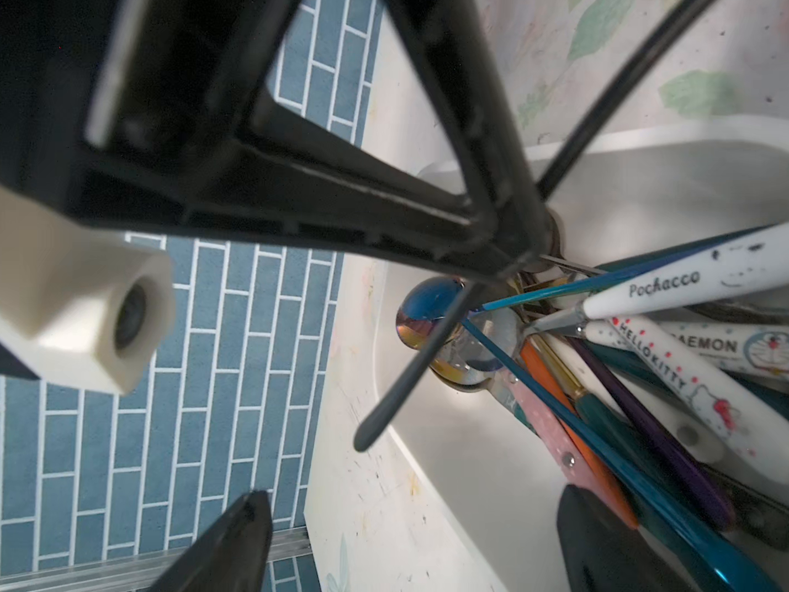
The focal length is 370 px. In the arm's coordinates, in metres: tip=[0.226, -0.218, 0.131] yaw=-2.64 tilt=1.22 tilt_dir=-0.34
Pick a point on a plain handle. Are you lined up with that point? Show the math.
Plain handle: at (677, 449)
Going straight down, the gripper lands at: (634, 466)
Gap right in the image ≈ 0.012 m
Gap up in the image ≈ 0.006 m
Image right, in the arm's axes = (cos(yaw), sin(yaw)) = (cos(-2.64), sin(-2.64)) = (-0.877, -0.481)
Image up, in the arm's axes = (-sin(yaw), cos(yaw)) = (0.481, -0.877)
Move = gap right × image right + gap up × image up = 0.012 × (-0.877, -0.481) + 0.006 × (0.481, -0.877) = (-0.008, -0.011) m
Target = tip + move = (0.226, -0.218) + (-0.008, -0.011) = (0.218, -0.229) m
Distance to move = √((-0.008)² + (-0.011)²) = 0.014 m
Lined up (within 0.02 m)? 0.014 < 0.02, so yes
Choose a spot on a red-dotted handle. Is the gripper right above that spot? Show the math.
Red-dotted handle: at (699, 388)
Going straight down, the gripper lands at: (634, 466)
Gap right in the image ≈ 0.032 m
Gap up in the image ≈ 0.023 m
Image right, in the arm's axes = (cos(yaw), sin(yaw)) = (cos(-2.64), sin(-2.64)) = (-0.877, -0.481)
Image up, in the arm's axes = (-sin(yaw), cos(yaw)) = (0.481, -0.877)
Move = gap right × image right + gap up × image up = 0.032 × (-0.877, -0.481) + 0.023 × (0.481, -0.877) = (-0.017, -0.036) m
Target = tip + move = (0.226, -0.218) + (-0.017, -0.036) = (0.209, -0.254) m
Distance to move = √((-0.017)² + (-0.036)²) = 0.040 m
Lined up (within 0.02 m)? 0.040 ≥ 0.02, so no
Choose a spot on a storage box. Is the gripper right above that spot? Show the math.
Storage box: at (756, 130)
Going straight down, the gripper lands at: (634, 466)
Gap right in the image ≈ 0.067 m
Gap up in the image ≈ 0.078 m
Image right, in the arm's axes = (cos(yaw), sin(yaw)) = (cos(-2.64), sin(-2.64)) = (-0.877, -0.481)
Image up, in the arm's axes = (-sin(yaw), cos(yaw)) = (0.481, -0.877)
Move = gap right × image right + gap up × image up = 0.067 × (-0.877, -0.481) + 0.078 × (0.481, -0.877) = (-0.021, -0.101) m
Target = tip + move = (0.226, -0.218) + (-0.021, -0.101) = (0.205, -0.319) m
Distance to move = √((-0.021)² + (-0.101)²) = 0.103 m
Lined up (within 0.02 m)? 0.103 ≥ 0.02, so no
